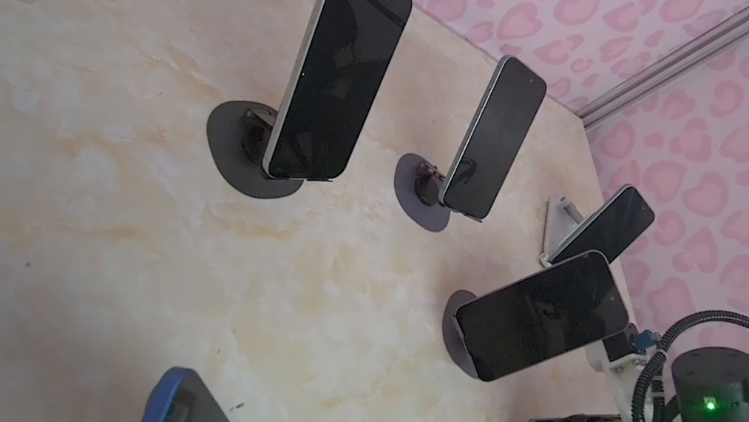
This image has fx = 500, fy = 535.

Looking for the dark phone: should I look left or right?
right
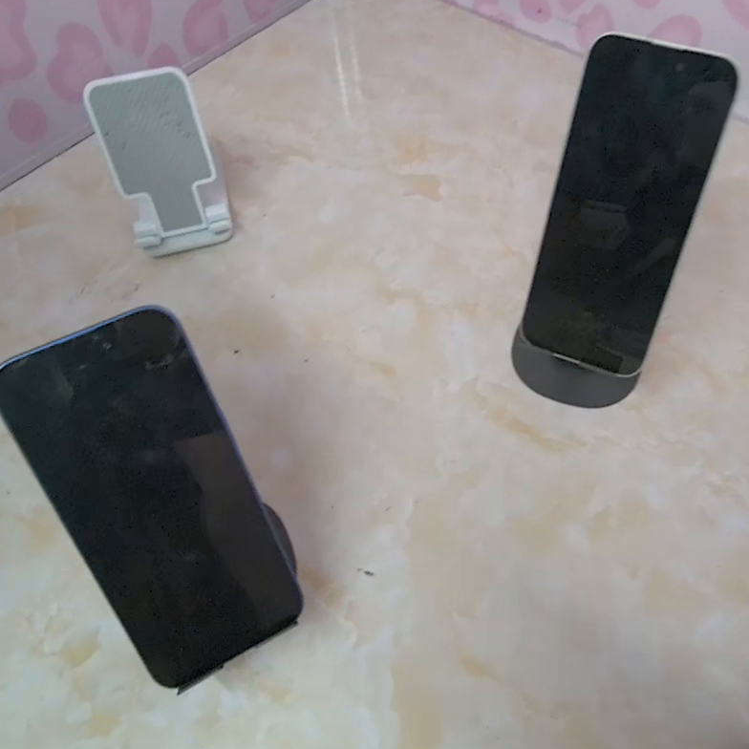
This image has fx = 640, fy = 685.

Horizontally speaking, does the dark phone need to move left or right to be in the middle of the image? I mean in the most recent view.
right
